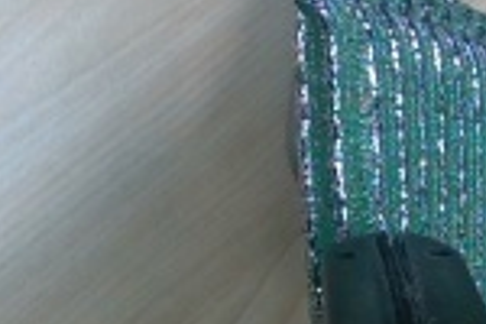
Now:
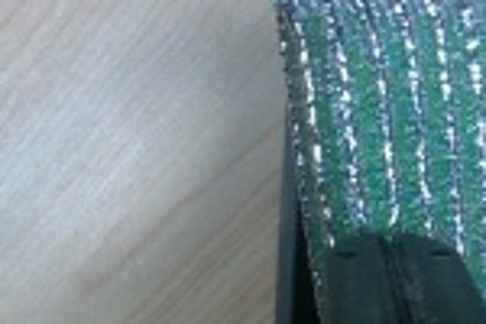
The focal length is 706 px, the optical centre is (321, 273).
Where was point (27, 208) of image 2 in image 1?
out of view
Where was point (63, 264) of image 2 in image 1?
out of view
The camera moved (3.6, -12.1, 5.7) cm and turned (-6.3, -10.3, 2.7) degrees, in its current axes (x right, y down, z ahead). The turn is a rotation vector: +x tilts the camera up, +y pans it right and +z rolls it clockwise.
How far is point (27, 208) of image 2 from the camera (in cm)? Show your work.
Same point in image 1: out of view, so can't triangulate
Depth ≈ 16.4 cm
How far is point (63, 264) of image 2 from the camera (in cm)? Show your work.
Same point in image 1: out of view, so can't triangulate
Depth ≈ 16.5 cm
